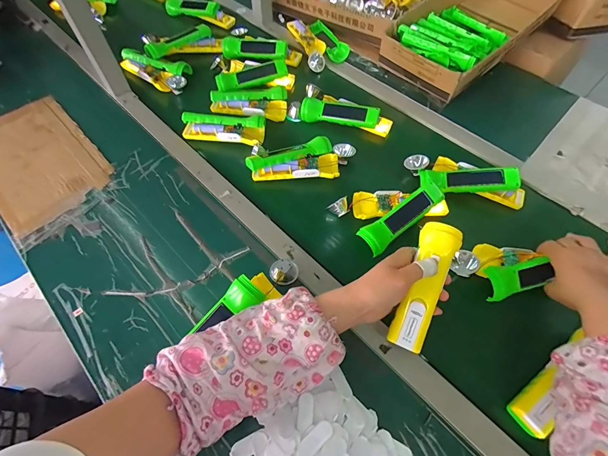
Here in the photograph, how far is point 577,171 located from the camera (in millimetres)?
617

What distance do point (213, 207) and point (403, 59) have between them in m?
0.53

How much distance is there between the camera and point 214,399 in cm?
32.4

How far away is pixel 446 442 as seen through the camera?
15.22 inches

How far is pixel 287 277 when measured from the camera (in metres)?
0.49

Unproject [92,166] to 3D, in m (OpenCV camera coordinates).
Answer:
(-0.418, -0.121, 0.626)

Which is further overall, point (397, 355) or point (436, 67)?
point (436, 67)

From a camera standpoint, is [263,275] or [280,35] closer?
[263,275]

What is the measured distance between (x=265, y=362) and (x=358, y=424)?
0.15m

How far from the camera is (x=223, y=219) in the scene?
0.54 m

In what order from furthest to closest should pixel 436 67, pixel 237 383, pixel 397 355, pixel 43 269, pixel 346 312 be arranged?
1. pixel 436 67
2. pixel 43 269
3. pixel 397 355
4. pixel 346 312
5. pixel 237 383

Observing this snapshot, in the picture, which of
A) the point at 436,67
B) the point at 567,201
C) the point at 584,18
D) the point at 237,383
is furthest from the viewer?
the point at 584,18

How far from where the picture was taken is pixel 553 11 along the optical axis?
0.77 m

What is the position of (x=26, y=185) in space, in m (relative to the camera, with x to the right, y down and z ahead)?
(-0.494, -0.075, 0.564)

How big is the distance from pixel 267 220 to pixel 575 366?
1.469 feet

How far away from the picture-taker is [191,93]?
2.519ft

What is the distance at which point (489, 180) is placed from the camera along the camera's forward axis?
0.56m

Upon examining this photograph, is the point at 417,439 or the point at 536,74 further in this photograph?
the point at 536,74

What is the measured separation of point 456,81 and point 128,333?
751 millimetres

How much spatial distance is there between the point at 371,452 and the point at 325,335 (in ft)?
0.51

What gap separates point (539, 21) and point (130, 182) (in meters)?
0.97

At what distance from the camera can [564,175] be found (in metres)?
0.60

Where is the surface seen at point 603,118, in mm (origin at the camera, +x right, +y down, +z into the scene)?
(660, -242, 699)
